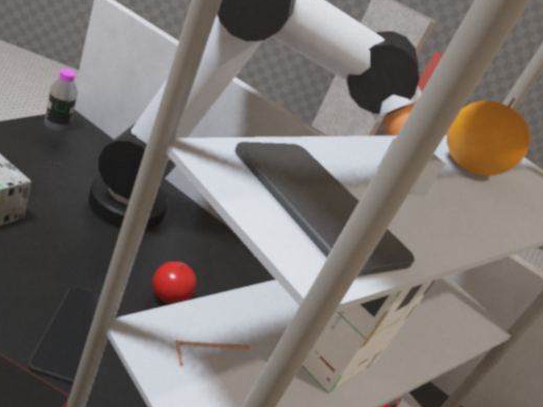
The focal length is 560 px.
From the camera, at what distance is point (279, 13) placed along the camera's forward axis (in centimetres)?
76.0

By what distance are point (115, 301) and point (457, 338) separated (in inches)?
17.32

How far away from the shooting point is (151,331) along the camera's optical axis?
1.724ft

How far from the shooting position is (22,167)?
997mm

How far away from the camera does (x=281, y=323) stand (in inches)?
23.93

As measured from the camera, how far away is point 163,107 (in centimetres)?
39.6

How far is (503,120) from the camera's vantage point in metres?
0.573

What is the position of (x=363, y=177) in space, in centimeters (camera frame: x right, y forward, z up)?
(8.0, 49.9, 2.3)

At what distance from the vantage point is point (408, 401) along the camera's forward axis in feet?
2.907

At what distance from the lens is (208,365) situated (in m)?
0.520

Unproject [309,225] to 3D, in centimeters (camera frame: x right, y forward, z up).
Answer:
(2.5, 38.0, -1.5)

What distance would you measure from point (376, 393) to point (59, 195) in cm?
65.7

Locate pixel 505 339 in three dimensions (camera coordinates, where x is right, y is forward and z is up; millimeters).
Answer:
(305, 757, -178)

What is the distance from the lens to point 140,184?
0.428m
